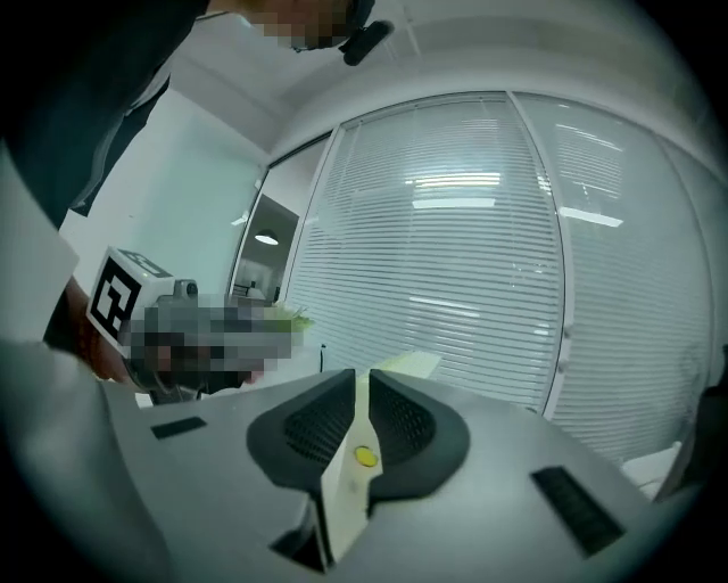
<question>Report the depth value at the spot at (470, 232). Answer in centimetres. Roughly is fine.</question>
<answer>51</answer>
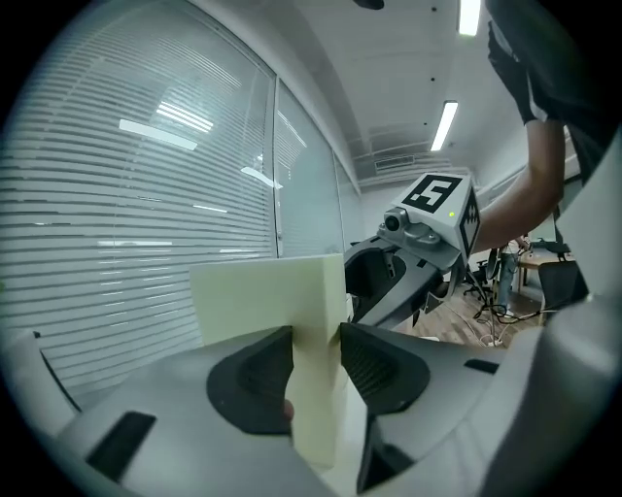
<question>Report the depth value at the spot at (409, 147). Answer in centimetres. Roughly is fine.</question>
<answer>246</answer>
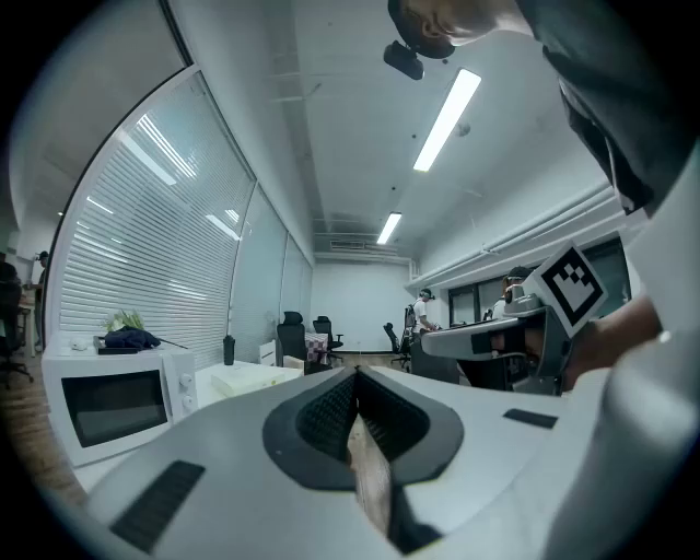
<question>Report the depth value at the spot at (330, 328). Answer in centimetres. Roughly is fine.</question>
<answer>402</answer>
